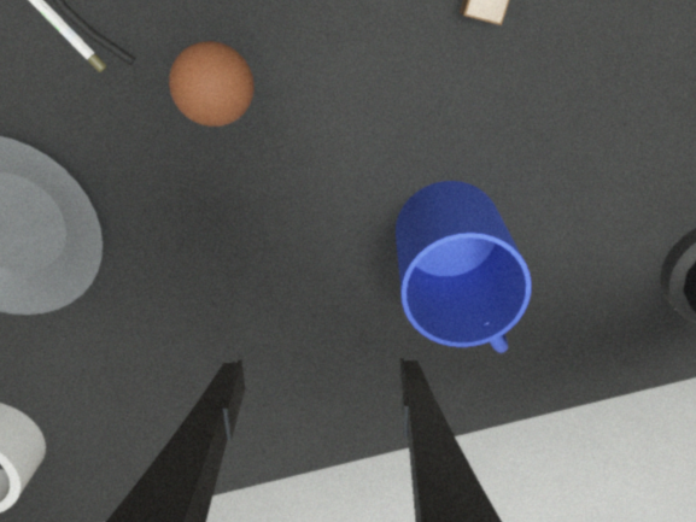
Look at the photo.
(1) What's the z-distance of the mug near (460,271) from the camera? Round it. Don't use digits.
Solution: Fifty-one centimetres
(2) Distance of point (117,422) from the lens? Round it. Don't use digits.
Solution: Sixty centimetres
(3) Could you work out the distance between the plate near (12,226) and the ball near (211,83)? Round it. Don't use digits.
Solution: Twenty-three centimetres
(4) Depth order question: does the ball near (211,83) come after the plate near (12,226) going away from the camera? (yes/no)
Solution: No
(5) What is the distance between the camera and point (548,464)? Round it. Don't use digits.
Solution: Sixty-nine centimetres
